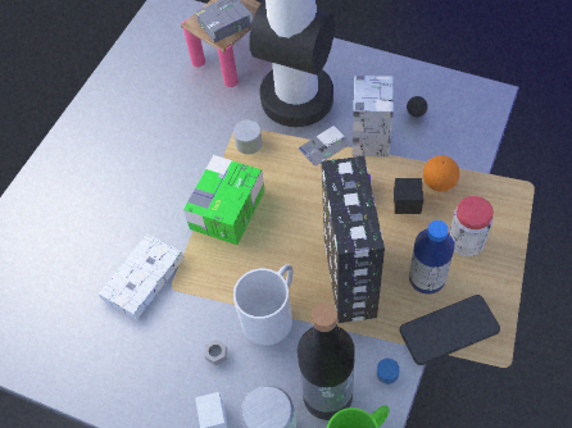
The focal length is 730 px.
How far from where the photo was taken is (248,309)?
1.191 m

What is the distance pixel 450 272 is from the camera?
1207 millimetres

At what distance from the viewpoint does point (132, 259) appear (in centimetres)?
123.2

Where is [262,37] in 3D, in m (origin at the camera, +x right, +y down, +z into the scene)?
(-0.040, -0.301, 1.248)

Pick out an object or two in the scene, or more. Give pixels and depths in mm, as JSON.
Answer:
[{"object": "bottle", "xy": [326, 364], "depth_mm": 919}, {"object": "box", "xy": [225, 199], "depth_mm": 1233}, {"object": "can", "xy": [269, 420], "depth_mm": 986}]

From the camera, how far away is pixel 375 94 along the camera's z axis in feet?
4.107

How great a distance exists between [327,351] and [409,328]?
0.932ft

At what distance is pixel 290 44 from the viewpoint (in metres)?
1.234

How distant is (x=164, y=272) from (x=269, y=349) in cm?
21.9

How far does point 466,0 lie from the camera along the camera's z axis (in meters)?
2.510

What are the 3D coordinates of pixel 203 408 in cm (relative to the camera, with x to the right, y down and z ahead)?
(-12.0, 28.2, 106.2)

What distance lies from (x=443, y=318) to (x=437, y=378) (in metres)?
0.708

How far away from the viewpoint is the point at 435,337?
113.9cm

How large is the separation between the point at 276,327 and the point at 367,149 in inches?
15.57

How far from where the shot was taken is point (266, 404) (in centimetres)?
99.8
